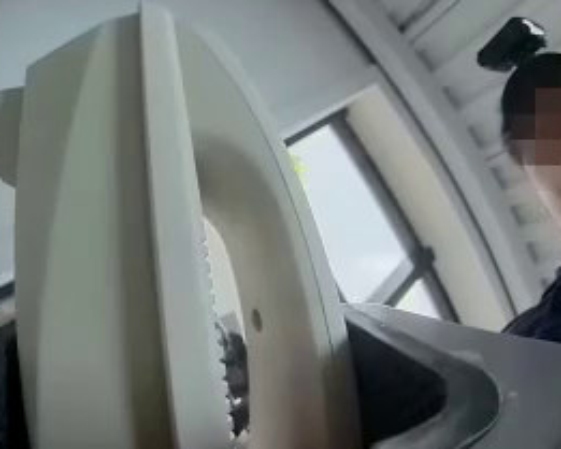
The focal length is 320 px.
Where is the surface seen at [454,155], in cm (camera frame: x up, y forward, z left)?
(31.0, 162.6, -88.7)

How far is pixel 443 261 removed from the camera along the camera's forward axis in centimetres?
190.6

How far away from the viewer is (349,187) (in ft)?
5.98

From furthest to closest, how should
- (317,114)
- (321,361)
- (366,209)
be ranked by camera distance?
(366,209), (317,114), (321,361)

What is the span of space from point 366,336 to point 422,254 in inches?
77.89

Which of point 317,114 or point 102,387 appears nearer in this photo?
point 102,387

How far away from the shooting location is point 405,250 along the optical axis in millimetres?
1942

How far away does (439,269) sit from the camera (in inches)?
77.19

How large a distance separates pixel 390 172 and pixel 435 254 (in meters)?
0.54

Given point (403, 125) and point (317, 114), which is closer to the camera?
point (317, 114)

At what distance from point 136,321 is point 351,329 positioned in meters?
0.05

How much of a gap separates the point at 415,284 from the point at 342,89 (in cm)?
115.7

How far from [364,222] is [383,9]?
117.1 centimetres

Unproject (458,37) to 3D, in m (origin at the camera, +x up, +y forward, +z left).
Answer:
(0.866, 1.457, -0.946)

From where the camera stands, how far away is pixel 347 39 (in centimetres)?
158.5

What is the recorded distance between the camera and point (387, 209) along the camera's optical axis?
74.78 inches

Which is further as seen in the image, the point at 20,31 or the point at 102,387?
the point at 20,31

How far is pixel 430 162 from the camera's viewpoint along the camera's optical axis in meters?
1.65

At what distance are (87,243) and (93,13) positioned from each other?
1.38 meters

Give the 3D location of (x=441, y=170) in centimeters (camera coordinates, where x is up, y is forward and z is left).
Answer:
(24.6, 167.6, -83.2)

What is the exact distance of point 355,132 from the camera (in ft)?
6.06

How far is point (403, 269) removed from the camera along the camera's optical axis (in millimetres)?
1869

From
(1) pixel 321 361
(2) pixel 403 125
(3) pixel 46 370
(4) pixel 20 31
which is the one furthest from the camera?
(2) pixel 403 125
